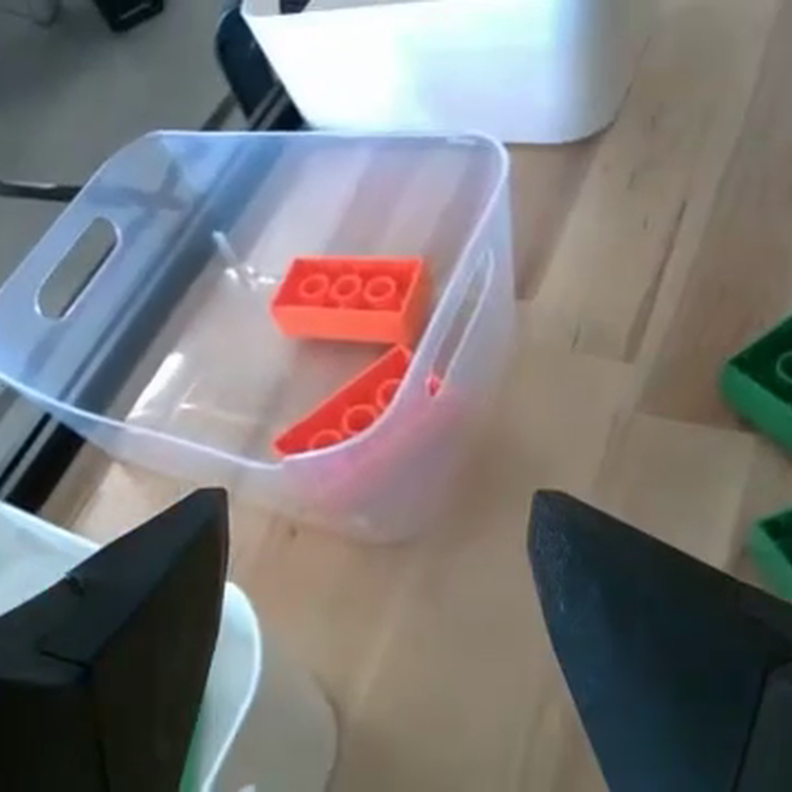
wrist-cam vertical offset from the gripper axis to the white bin at x=509, y=69 = Up: 0.088 m
the orange block at x=353, y=298 from gripper fingertips = 0.208 m
the white bin at x=509, y=69 side relative to gripper (left/right) = Right
jaw tips to the white bin at x=509, y=69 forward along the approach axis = 0.262 m
